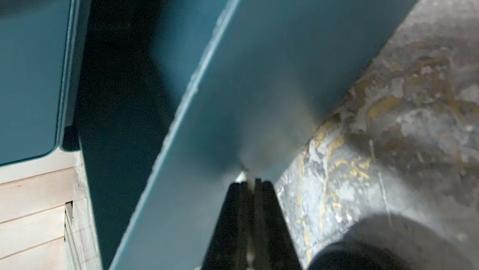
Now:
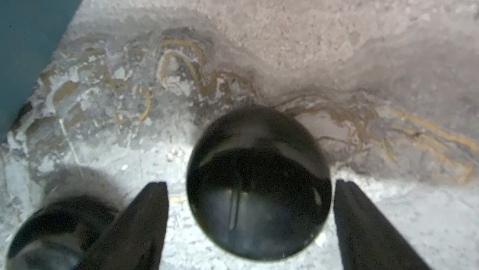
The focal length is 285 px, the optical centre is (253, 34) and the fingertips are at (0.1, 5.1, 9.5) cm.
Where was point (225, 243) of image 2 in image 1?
out of view
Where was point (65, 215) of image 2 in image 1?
[369, 263]
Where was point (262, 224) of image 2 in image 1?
out of view
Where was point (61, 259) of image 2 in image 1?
out of view
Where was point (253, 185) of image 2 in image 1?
out of view
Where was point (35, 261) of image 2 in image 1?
out of view
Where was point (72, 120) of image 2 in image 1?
[386, 146]
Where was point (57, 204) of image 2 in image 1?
[355, 244]
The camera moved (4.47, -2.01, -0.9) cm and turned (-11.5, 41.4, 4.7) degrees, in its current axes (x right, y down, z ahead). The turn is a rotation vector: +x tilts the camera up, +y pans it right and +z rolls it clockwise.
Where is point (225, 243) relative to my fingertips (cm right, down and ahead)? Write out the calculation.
In image 1: out of view, so can't triangulate
Estimated depth: about 8.9 cm
Right of the camera: about -0.9 cm
Down from the camera: about 6.1 cm
Offset = (right, down, depth) - fingertips = (-0.9, 6.1, 8.9) - (0.1, 5.1, 9.5) = (-1.0, 1.0, -0.6) cm
Between the fingers? yes
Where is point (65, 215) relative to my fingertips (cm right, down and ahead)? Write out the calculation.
In image 1: (369, 263)
Lens distortion: small
With the camera's turn undone = (369, 263) rotated by (11.5, -41.4, -4.7) degrees = (166, 174)
Disparity in x = 166 - 65 = 101 px
Pixels from centre = 166 - 253 = -87 px
Depth = (focal length * move right - pixels from centre * move ahead) / disparity = (285 * 4.47 - (-87) * (-0.9)) / 101 = (1273.95 - 78.3) / 101 = 1195.65 / 101 = 11.8 cm
Right of the camera: about -7.8 cm
Down from the camera: about 7.0 cm
Offset = (right, down, depth) - fingertips = (-7.8, 7.0, 11.8) - (0.1, 5.1, 9.5) = (-7.9, 1.9, 2.3) cm
Between the fingers? no
